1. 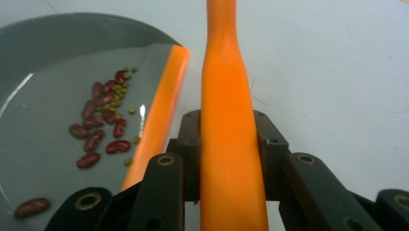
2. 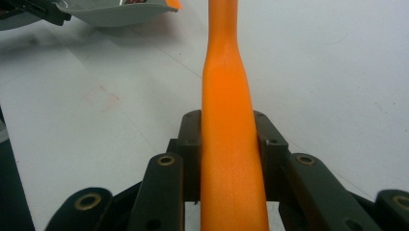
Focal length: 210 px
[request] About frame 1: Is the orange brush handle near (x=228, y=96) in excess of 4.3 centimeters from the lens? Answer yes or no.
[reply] yes
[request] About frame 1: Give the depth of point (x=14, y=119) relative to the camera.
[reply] 16.3 centimeters
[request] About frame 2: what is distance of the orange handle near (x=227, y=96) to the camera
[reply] 9.5 centimeters
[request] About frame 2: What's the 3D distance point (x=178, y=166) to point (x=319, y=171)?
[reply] 4.4 centimeters
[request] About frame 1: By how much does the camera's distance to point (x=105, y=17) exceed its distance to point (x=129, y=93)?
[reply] 2.9 centimeters
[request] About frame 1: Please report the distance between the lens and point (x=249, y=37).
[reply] 21.2 centimeters
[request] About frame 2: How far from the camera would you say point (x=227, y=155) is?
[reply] 7.9 centimeters
